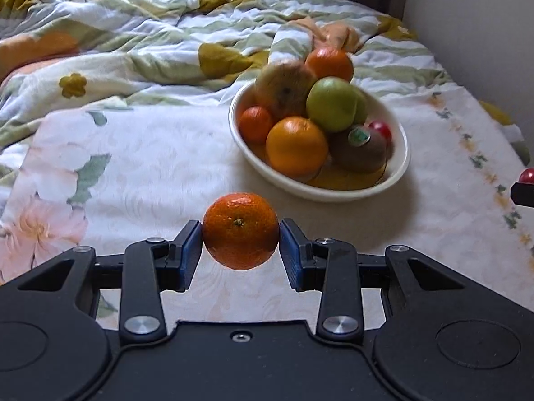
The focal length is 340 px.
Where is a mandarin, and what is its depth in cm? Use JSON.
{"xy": [239, 232], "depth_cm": 12.9}
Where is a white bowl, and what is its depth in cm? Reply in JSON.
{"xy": [397, 165], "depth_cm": 31.5}
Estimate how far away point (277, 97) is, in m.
0.34
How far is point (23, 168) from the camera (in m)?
0.30
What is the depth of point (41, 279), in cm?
7.9
